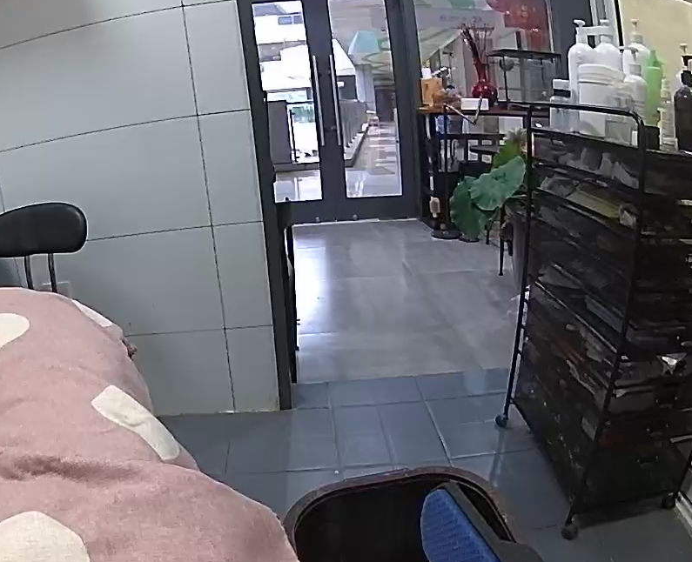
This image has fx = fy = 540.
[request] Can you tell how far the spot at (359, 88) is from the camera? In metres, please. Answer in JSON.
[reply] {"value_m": 4.37}
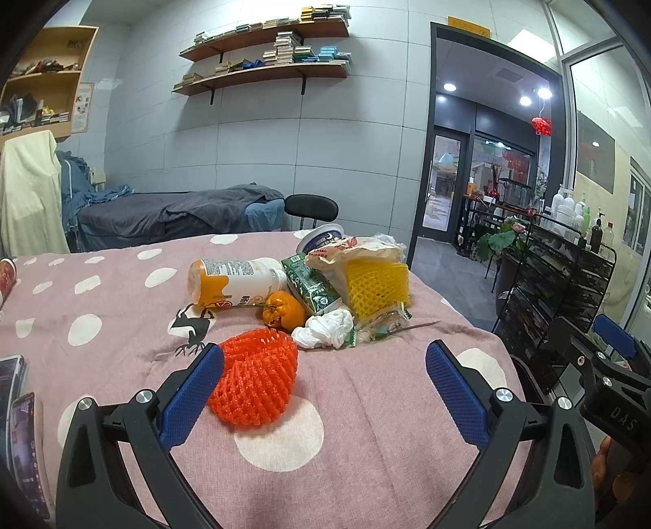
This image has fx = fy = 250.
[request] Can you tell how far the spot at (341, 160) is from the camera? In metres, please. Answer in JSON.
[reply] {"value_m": 1.33}
